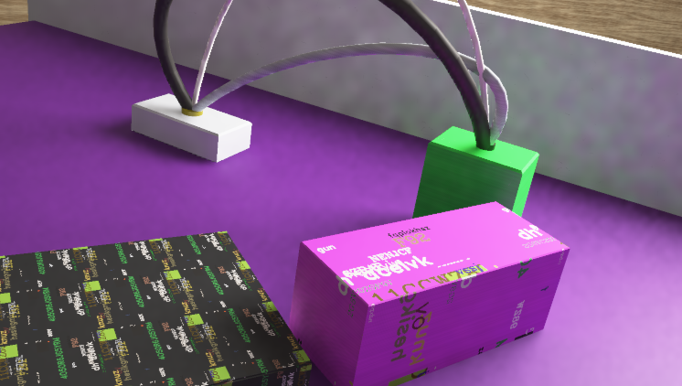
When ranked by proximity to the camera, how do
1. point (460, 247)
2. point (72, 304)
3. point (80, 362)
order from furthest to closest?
1. point (460, 247)
2. point (72, 304)
3. point (80, 362)

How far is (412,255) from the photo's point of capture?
0.44 metres

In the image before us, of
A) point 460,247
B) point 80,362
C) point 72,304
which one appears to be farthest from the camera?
point 460,247

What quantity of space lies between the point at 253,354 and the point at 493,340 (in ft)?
0.58

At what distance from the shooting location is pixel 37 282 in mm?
434

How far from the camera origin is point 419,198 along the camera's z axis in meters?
0.60

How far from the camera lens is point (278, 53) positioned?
908 mm

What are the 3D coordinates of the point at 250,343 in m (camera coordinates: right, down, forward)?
(-0.053, 0.089, 0.411)

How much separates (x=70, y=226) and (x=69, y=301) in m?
0.15

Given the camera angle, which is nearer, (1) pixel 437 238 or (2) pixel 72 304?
(2) pixel 72 304

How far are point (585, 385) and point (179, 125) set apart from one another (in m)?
0.46

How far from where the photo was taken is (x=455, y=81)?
1.710 ft

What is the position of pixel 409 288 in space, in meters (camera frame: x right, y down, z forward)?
(0.041, 0.057, 0.408)

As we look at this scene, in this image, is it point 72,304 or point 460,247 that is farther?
point 460,247

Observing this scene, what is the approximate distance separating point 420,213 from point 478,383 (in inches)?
7.38

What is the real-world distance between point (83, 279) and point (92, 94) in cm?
43.9

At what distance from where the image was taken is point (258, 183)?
675mm

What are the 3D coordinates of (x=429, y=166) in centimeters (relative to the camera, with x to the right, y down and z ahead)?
(7.6, -2.3, 58.6)

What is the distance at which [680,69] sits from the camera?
2.317ft

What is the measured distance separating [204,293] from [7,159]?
1.010 feet

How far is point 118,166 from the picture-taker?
66.2 centimetres

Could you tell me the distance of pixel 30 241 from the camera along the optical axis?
1.728ft
